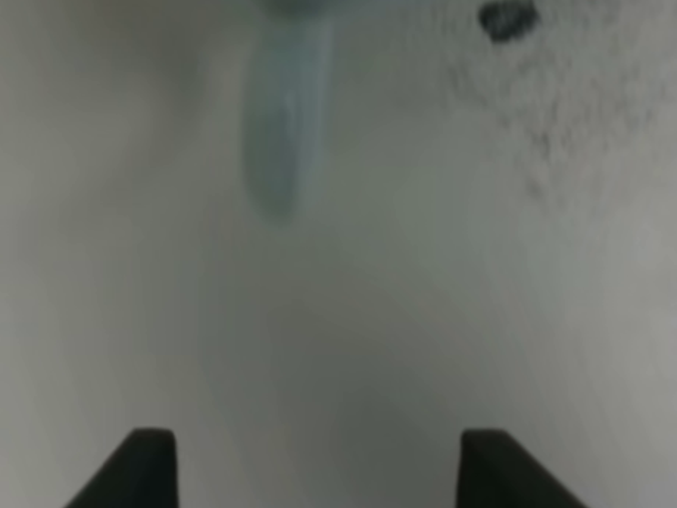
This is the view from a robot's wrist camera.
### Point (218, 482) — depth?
23.3 centimetres

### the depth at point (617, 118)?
19.2 centimetres

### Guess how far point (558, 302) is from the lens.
20.7 centimetres

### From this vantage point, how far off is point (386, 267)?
20.9 centimetres

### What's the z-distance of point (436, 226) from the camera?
20.4 centimetres

